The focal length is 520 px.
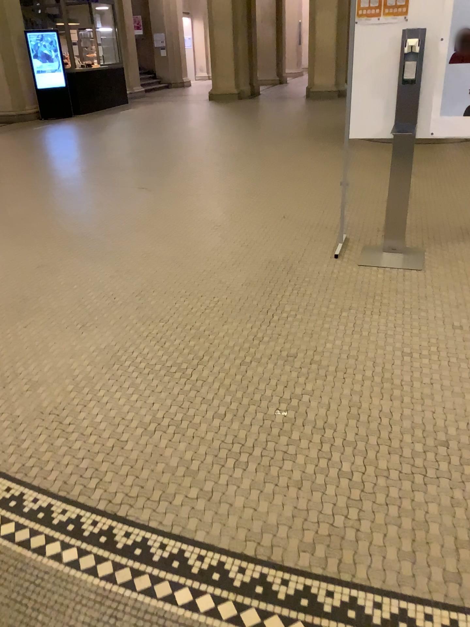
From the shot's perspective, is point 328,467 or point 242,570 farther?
point 328,467

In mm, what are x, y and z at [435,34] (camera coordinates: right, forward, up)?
(1178, 3027, 1589)

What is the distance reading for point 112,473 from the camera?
5.94ft

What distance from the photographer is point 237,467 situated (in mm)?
1802

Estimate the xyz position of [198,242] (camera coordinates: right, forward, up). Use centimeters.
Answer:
(-27, 390, 48)

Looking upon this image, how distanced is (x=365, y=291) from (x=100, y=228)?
2.34m

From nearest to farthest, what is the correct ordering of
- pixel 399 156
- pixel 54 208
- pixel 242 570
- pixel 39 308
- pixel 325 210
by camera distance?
pixel 242 570
pixel 39 308
pixel 399 156
pixel 325 210
pixel 54 208

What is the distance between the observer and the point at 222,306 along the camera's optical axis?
116 inches

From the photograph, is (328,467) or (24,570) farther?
(328,467)

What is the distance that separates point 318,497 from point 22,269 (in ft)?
9.00

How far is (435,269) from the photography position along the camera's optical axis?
128 inches

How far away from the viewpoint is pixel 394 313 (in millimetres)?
2766

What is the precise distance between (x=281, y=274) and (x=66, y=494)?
1.99 meters

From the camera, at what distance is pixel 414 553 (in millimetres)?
1468

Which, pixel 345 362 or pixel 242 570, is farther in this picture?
pixel 345 362

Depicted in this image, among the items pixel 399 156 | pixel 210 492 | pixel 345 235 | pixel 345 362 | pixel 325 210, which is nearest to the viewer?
pixel 210 492

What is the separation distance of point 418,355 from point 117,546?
5.07 feet

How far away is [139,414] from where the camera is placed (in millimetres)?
2102

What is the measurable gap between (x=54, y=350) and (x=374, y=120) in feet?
7.57

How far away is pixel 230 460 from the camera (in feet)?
6.02

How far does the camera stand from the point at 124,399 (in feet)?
7.20

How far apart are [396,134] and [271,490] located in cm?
239

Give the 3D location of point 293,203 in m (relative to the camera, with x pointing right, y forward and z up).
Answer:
(0.53, 4.58, 0.91)
